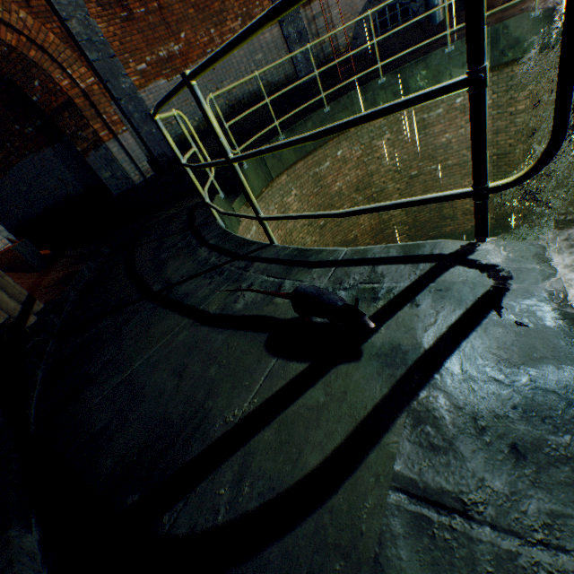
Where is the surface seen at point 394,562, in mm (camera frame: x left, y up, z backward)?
(-269, -692, -720)

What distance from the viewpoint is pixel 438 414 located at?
3.07 feet

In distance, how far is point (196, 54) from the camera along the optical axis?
26.7ft

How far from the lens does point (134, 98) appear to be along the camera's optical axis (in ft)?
23.7

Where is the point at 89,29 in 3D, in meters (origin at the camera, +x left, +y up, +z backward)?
(4.41, 5.76, -6.41)

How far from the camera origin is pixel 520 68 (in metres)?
6.14

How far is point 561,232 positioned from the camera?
25.1ft

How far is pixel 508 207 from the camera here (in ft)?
26.5

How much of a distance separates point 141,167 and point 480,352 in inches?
336

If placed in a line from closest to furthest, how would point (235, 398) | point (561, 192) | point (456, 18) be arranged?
point (235, 398) < point (561, 192) < point (456, 18)

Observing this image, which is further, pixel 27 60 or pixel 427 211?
pixel 427 211

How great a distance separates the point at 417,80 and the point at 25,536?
29.8 feet

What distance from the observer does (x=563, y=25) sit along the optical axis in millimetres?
935

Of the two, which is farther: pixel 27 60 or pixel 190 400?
pixel 27 60

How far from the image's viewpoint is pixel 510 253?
1371 mm

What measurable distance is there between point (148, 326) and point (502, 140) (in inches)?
356

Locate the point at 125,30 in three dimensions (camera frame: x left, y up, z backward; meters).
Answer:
(3.98, 6.30, -7.06)

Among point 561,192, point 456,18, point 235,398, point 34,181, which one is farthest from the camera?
point 34,181

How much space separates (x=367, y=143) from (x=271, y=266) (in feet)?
23.9

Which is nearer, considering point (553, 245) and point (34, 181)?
point (553, 245)

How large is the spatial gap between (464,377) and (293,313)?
84 cm

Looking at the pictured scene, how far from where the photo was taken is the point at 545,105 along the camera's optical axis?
6258 mm

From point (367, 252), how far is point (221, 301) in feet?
3.36
